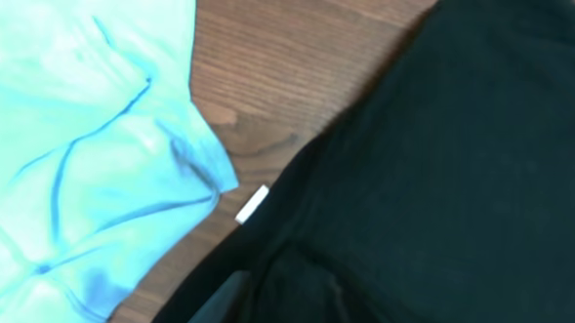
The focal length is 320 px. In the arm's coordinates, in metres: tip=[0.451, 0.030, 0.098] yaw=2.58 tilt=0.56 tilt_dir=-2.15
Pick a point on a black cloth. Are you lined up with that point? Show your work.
Black cloth: pixel (416, 245)
Going straight down, the gripper lands at: (286, 250)
Error right in the picture ≈ 0.078 m
Error up in the picture ≈ 0.003 m
Picture right, in the arm's axes = (cos(yaw), sin(yaw)) = (cos(2.58), sin(2.58)) = (-0.846, 0.533)
Picture up, in the arm's axes = (-sin(yaw), cos(yaw)) = (-0.533, -0.846)
Move = error right × picture right + error up × picture up = 0.078 × (-0.846, 0.533) + 0.003 × (-0.533, -0.846) = (-0.068, 0.039) m
New position = tip + move = (0.451, 0.030) + (-0.068, 0.039) = (0.383, 0.069) m
Distance to move = √((-0.068)² + 0.039²) = 0.078 m
Lined up (within 0.02 m)? 0.078 ≥ 0.02, so no
